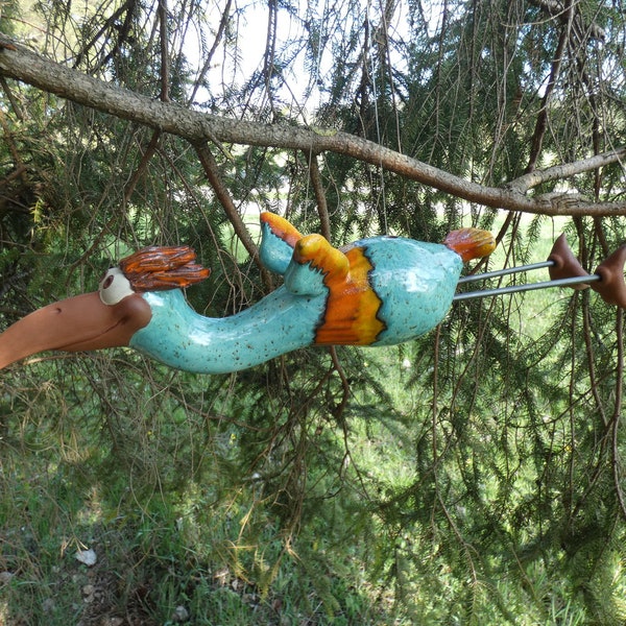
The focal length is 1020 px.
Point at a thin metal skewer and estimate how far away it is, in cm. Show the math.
Pixel: (526, 286)
Endpoints: (452, 298), (600, 277)
Span in pixels = √((600 - 452)² + (298 - 277)²) = 149 px
True span ≈ 13.0 cm
Depth = focal length · true span / span in pixels = 1020 · 13.0 / 149 = 89.0 cm
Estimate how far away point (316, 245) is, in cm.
73.3
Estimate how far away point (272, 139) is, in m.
0.894
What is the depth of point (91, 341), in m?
0.701
